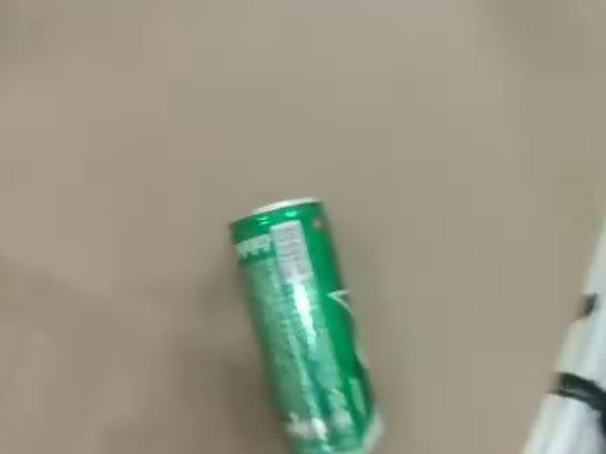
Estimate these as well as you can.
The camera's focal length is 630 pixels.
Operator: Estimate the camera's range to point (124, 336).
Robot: 34.6 cm
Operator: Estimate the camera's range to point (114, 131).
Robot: 36.3 cm
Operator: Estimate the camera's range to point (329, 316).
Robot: 31.4 cm
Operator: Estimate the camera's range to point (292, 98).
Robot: 38.2 cm
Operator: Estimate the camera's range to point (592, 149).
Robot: 40.6 cm
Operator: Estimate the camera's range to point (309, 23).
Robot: 39.2 cm
